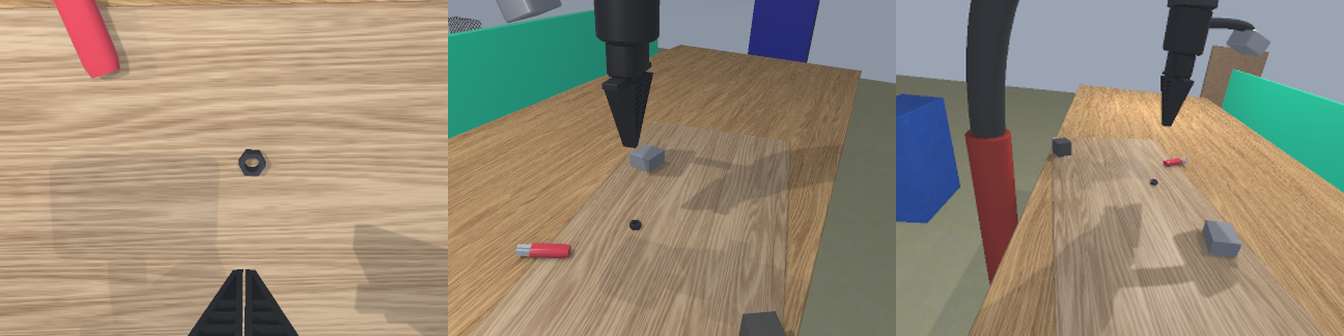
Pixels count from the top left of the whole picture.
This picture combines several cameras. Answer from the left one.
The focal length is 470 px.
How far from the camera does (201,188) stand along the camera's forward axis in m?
0.267

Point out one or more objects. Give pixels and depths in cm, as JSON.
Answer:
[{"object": "plug", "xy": [81, 15], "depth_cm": 22.0}, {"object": "nut", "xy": [252, 169], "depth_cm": 25.7}]

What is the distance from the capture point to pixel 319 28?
228 mm

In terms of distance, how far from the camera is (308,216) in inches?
10.72

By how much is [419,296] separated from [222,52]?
0.634 feet

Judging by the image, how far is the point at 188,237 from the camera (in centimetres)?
28.1

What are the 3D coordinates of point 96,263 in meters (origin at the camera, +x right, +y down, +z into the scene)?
(-0.076, 0.056, 0.291)

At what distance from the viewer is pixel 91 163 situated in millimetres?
264

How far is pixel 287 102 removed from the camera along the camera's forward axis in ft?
0.801

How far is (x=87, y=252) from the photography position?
0.288 m

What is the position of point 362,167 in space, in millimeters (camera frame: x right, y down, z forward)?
(77, 0, 258)

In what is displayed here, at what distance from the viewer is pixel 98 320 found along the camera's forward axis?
30.9 centimetres
